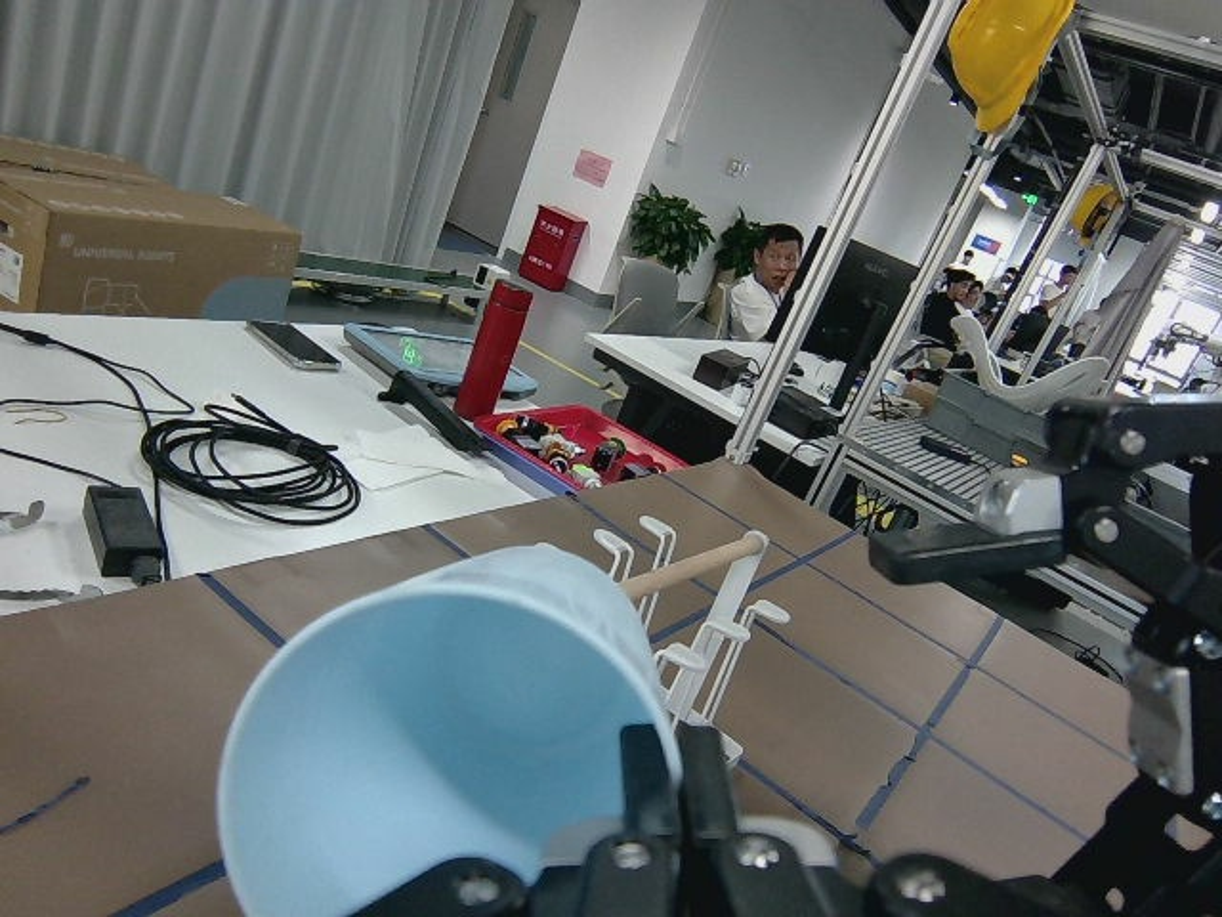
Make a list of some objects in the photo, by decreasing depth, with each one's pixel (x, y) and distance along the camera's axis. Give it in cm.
- smartphone: [289, 342], 137.7 cm
- red tray: [610, 453], 137.4 cm
- red cylindrical bottle: [503, 321], 134.0 cm
- black cable: [316, 490], 100.5 cm
- black power adapter: [125, 539], 74.9 cm

